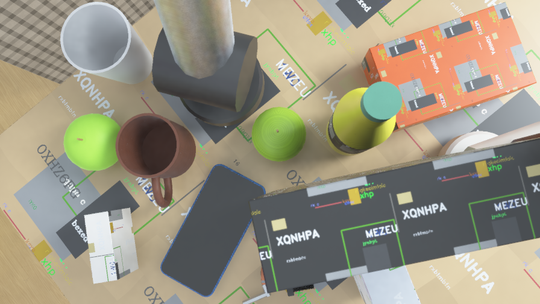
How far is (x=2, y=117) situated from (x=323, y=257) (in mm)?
1299

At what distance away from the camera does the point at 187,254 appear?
1.871ft

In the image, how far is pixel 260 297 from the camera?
563 mm

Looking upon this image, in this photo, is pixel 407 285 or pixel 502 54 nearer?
pixel 407 285

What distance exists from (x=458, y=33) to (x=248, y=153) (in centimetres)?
29.0

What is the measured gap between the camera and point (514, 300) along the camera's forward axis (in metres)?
0.549

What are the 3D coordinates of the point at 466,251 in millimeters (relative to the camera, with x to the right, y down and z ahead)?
(114, 58, 257)

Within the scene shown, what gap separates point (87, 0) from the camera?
1027 millimetres

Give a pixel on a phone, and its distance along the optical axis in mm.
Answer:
[211, 230], 570 mm

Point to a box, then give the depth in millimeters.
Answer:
(452, 66), 505 millimeters

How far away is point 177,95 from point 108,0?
2.409 feet

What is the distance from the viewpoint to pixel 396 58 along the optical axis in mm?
510

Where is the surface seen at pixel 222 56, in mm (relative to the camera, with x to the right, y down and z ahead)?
(-46, -92, 426)

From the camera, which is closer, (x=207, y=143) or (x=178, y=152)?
(x=178, y=152)

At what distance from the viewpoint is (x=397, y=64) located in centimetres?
51.0

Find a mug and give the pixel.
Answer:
(155, 151)

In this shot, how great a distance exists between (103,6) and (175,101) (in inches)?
5.81

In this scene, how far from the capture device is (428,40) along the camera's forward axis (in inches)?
20.04

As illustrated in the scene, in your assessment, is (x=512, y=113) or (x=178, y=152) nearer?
(x=178, y=152)

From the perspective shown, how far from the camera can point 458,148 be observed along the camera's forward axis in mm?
531
